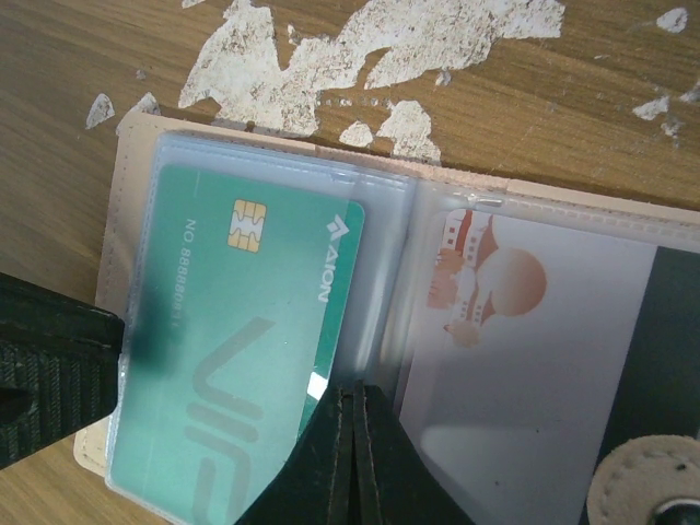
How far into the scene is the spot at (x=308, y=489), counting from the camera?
~5.6 centimeters

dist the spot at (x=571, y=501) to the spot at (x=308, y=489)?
~5.3 centimeters

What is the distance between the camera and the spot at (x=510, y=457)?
~8.2 centimeters

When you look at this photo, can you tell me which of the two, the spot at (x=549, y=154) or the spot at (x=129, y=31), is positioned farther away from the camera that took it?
the spot at (x=129, y=31)

